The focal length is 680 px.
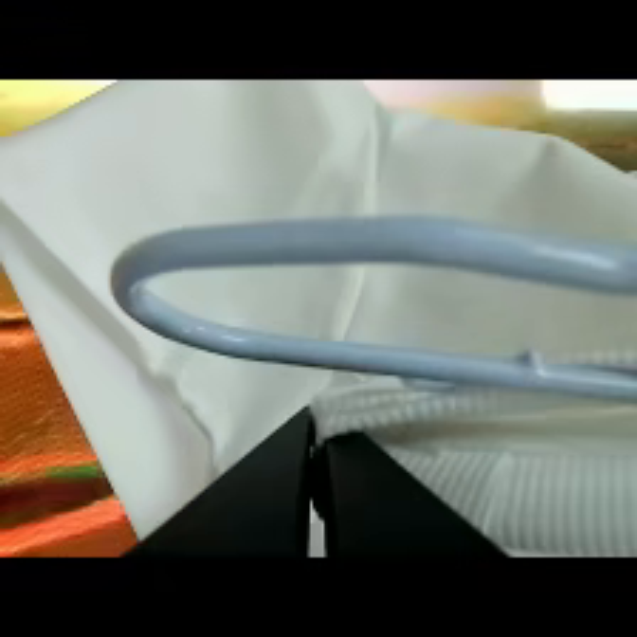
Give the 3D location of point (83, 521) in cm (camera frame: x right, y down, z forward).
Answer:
(-9.9, 9.0, 31.8)

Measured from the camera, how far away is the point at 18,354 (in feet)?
0.995

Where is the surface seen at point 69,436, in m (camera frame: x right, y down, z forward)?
(-0.104, 0.049, 0.313)

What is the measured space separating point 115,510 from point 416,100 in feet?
0.880

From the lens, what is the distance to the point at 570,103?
1.379 feet

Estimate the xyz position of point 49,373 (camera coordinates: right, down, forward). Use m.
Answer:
(-0.112, 0.020, 0.309)

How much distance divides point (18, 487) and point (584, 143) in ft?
1.236

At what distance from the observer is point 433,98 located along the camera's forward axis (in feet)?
1.259

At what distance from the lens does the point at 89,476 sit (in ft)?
1.040

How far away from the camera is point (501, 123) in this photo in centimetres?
40.4

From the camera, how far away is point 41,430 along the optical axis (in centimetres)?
30.9

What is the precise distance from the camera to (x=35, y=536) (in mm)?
310

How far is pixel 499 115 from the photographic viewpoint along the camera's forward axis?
402 mm

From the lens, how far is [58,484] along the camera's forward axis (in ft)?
1.026

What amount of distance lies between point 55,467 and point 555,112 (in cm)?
34.9
